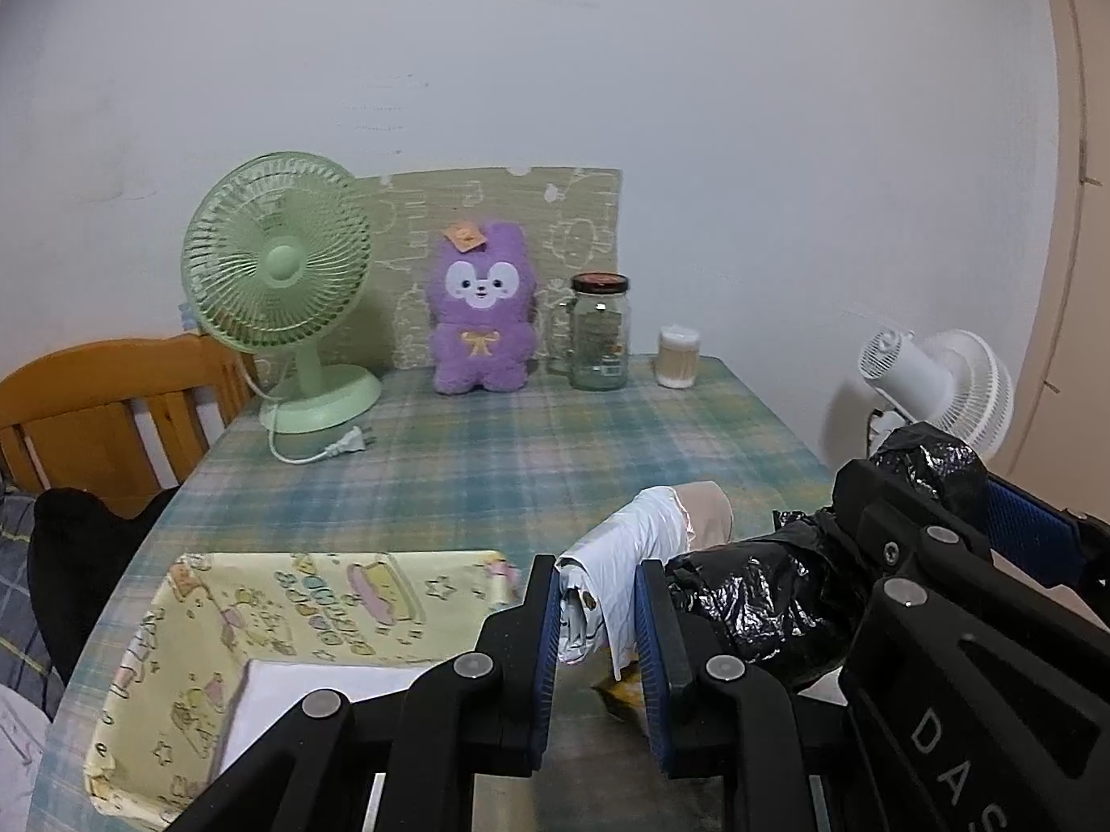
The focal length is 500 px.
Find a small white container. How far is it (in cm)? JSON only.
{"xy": [678, 342], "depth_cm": 62.1}
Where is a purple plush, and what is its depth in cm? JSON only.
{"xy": [481, 291], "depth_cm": 57.6}
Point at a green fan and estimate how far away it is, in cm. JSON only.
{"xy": [279, 236], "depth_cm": 38.5}
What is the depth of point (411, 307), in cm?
64.8
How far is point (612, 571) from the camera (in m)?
0.116
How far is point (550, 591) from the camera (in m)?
0.103
